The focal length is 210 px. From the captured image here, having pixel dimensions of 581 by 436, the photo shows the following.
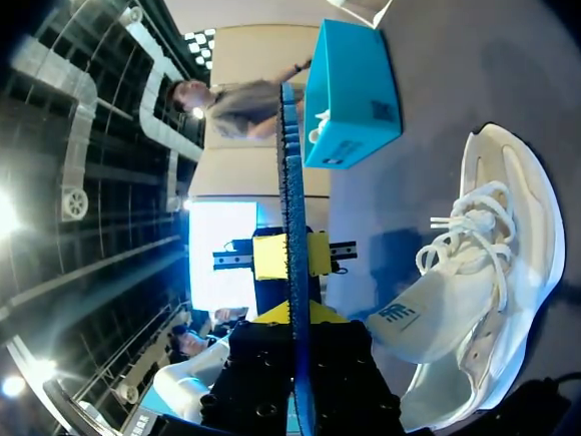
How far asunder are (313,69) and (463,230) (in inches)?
24.46

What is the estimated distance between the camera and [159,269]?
5.037 m

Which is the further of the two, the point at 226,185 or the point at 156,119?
the point at 156,119

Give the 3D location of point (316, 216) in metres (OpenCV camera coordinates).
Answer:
(0.242, -0.010, 1.993)

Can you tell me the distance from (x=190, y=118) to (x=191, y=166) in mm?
1582

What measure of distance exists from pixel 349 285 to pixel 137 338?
5831 millimetres

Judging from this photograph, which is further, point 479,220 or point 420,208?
point 420,208

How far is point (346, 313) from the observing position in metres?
0.642

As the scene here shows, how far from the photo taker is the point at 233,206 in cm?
185.3

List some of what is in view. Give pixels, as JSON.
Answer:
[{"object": "insole", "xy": [287, 157]}, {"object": "shoe", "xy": [498, 277]}]

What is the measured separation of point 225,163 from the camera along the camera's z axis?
209.9cm

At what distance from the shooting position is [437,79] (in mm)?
203

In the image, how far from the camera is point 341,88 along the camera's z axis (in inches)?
12.50

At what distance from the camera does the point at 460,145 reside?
0.190 m

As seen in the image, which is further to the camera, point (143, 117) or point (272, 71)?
point (143, 117)

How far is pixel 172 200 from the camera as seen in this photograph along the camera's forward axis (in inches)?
219.58

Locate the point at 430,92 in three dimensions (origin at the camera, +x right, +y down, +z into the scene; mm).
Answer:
(210, -195, 228)

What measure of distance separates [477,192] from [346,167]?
1.839 feet
